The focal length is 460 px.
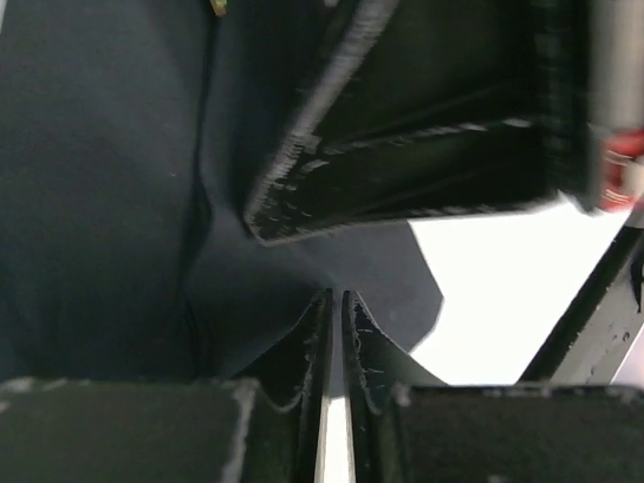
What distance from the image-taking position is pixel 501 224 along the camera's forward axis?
230 millimetres

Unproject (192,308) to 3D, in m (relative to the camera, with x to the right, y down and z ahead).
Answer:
(-0.036, 0.019, 0.131)

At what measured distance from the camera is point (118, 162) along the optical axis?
0.362 ft

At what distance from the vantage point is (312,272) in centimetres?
15.6

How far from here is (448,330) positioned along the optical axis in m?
0.22

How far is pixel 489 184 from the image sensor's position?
0.360ft

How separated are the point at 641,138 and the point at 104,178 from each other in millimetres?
114

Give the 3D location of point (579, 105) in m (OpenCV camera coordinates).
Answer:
(0.049, -0.026, 0.085)

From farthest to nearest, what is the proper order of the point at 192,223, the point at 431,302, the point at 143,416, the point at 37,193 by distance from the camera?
the point at 431,302, the point at 192,223, the point at 37,193, the point at 143,416

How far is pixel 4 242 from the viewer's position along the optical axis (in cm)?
10.0

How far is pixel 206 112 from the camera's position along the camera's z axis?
0.395ft

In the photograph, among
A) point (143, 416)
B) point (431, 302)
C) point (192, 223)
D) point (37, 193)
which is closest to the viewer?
point (143, 416)

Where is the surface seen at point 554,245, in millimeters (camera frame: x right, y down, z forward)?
(144, 2, 279)

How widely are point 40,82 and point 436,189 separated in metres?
0.09

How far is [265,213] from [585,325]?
0.32 m

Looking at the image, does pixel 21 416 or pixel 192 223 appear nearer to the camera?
pixel 21 416

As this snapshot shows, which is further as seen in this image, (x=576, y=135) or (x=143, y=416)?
(x=576, y=135)

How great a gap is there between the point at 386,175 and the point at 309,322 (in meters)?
0.04

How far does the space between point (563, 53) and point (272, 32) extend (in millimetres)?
77

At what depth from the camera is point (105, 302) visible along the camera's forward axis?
0.12m

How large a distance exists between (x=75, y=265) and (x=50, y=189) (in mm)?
18

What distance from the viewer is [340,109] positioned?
0.10 m

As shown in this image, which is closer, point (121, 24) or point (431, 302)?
point (121, 24)
